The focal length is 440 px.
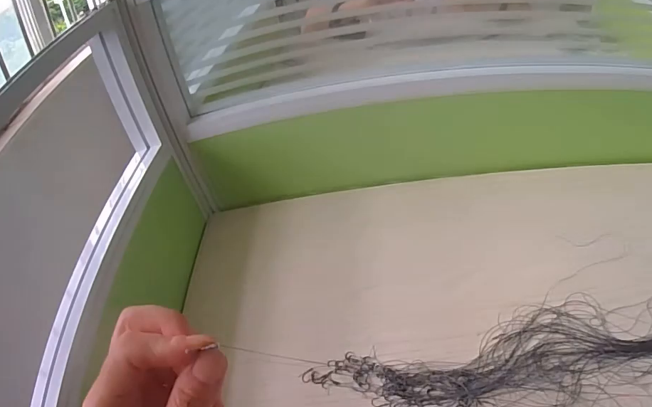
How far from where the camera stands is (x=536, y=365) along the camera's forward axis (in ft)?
1.133

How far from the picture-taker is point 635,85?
0.454 meters

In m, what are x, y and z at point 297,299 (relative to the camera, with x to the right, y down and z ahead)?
(-0.033, 0.102, 0.470)

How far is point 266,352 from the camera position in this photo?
1.442 feet

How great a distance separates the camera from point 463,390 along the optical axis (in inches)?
13.76

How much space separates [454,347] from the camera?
1.257 feet

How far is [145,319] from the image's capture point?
7.38 inches

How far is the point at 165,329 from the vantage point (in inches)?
7.25

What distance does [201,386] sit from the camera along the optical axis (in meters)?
0.168

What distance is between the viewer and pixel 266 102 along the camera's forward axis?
0.557 m
